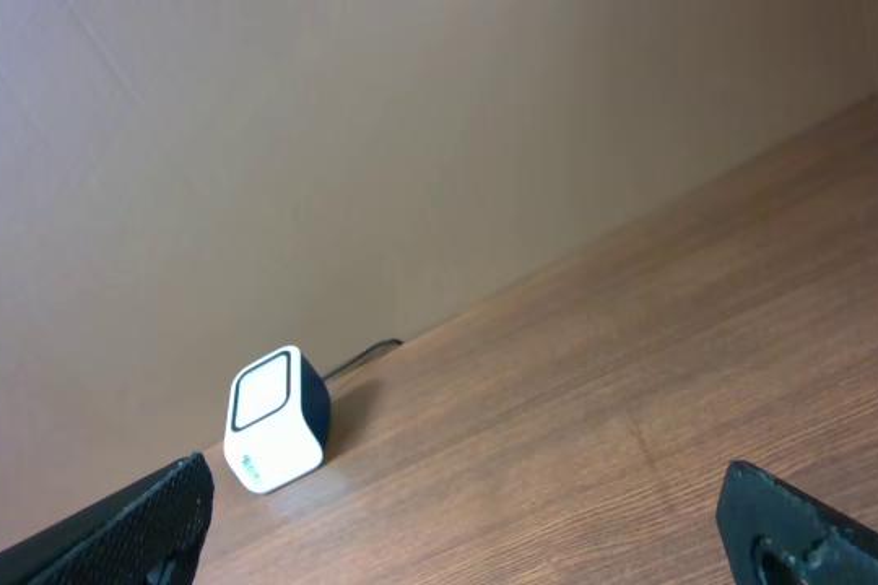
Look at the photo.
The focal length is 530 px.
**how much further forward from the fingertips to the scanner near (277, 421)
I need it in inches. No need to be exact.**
roughly 13 inches

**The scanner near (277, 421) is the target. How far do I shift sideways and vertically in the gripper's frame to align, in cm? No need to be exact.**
18 centimeters left, then 24 centimeters down

